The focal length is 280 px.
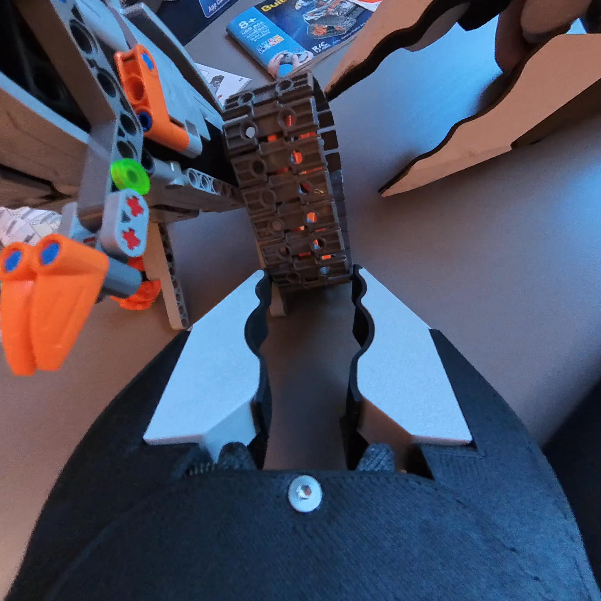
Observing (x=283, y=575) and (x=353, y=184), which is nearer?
(x=283, y=575)

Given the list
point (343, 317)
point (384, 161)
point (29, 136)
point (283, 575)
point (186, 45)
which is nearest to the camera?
point (283, 575)

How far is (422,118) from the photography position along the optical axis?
0.188 metres

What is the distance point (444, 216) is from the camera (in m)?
0.160

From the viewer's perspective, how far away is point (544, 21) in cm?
12.2

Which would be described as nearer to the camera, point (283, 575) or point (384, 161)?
point (283, 575)

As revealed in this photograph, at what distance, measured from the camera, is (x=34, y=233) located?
22.7 centimetres

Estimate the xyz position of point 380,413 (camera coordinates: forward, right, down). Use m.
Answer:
(0.067, 0.020, 0.027)

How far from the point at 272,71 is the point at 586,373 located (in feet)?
0.988

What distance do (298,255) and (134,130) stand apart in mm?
75

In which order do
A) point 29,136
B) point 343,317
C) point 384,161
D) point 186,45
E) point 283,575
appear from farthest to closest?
1. point 186,45
2. point 384,161
3. point 343,317
4. point 29,136
5. point 283,575

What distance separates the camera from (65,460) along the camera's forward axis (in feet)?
0.566

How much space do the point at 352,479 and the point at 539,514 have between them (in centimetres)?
3.4

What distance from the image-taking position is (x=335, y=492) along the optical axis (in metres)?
0.051

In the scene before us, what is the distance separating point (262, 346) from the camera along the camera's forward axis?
0.536ft

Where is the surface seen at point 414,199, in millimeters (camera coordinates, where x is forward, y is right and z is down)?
(169, 71, -62)

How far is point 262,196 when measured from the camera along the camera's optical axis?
0.119m

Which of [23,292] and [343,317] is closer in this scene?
[23,292]

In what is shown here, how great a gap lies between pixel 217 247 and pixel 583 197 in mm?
215

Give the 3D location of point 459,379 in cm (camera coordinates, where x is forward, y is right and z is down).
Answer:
(7.4, 4.3, 2.1)

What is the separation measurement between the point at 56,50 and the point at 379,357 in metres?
0.104

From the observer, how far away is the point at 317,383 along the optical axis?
0.148 metres

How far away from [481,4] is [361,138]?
85 millimetres
